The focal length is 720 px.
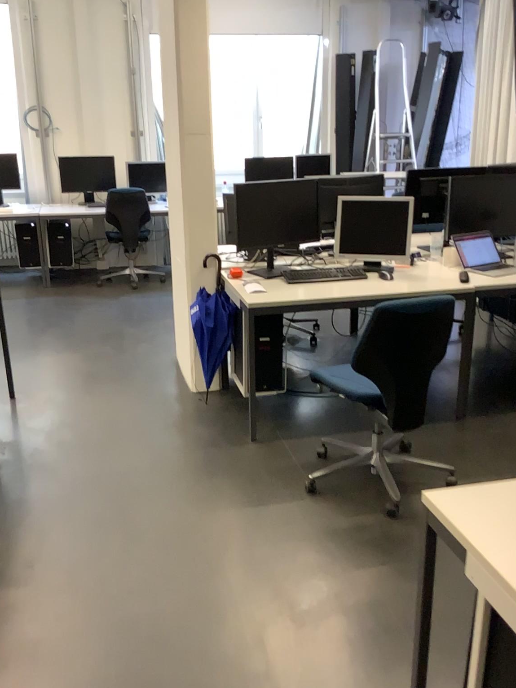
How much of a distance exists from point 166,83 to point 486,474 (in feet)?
8.41

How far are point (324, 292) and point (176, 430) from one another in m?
1.07

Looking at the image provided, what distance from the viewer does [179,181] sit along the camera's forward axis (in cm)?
394

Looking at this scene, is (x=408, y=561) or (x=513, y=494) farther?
(x=408, y=561)

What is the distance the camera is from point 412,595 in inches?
95.5

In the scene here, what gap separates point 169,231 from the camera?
4.10 metres

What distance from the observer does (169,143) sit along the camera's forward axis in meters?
3.90

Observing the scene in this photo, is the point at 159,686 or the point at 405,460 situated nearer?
the point at 159,686

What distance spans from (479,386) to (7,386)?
2815mm

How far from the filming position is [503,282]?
3731 millimetres

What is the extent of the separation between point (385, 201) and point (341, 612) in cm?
242

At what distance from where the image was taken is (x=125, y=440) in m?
3.66

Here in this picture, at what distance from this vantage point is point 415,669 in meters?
1.84

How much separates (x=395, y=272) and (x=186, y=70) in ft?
5.08

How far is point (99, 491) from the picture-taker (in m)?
3.16

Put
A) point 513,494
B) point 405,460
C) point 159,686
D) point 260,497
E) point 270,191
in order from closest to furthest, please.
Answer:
point 513,494 → point 159,686 → point 260,497 → point 405,460 → point 270,191

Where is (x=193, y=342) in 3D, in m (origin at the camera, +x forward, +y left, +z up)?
(4.19, 0.38, 0.01)

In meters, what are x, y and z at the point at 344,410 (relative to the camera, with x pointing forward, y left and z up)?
(3.91, -0.48, -0.36)

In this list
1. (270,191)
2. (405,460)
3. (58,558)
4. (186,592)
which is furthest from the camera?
(270,191)

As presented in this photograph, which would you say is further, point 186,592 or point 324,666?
point 186,592

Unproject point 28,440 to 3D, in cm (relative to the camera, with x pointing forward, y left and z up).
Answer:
(367, 117, -49)

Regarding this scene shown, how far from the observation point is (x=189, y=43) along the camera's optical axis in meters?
3.75

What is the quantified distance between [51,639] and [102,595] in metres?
0.25
